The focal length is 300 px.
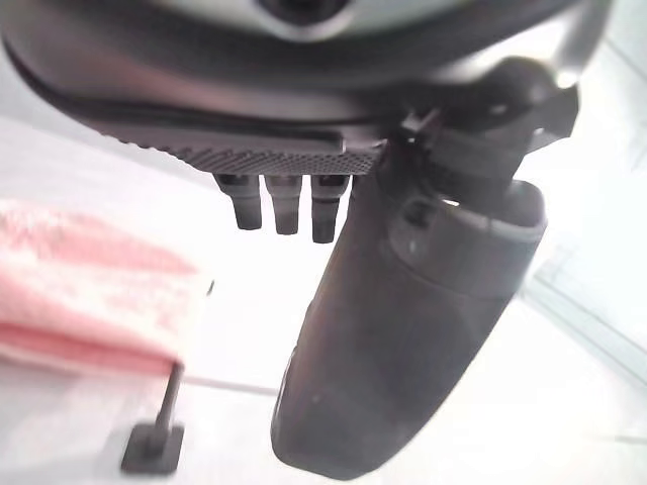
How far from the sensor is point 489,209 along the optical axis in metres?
0.06

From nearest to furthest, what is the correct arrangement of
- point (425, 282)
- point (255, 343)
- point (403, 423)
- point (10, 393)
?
1. point (425, 282)
2. point (403, 423)
3. point (10, 393)
4. point (255, 343)

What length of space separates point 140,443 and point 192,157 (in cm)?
37.2

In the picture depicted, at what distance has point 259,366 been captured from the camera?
485 mm

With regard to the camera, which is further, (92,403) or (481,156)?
(92,403)

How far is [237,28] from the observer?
0.04 m

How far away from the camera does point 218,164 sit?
7.4 centimetres

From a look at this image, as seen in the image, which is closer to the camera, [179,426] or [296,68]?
[296,68]

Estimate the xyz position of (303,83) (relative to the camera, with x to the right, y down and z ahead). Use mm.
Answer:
(-3, -26, 47)

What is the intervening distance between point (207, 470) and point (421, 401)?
342 mm

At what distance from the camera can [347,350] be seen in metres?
0.09

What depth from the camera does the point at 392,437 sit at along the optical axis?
0.10 meters

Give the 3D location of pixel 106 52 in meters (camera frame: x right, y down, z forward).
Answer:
(-0.031, -0.029, 0.043)

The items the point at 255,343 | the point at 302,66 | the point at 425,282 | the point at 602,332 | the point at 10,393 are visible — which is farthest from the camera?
the point at 602,332

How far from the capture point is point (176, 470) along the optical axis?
315mm

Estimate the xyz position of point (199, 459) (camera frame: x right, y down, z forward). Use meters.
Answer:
(-0.135, 0.226, 0.333)

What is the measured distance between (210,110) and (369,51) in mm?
27

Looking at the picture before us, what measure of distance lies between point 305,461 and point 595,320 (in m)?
1.56

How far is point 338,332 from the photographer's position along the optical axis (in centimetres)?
8.8

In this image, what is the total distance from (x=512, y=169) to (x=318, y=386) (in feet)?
0.26

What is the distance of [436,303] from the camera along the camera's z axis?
0.07 meters

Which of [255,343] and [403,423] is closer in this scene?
[403,423]

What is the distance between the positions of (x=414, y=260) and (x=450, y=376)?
0.04m
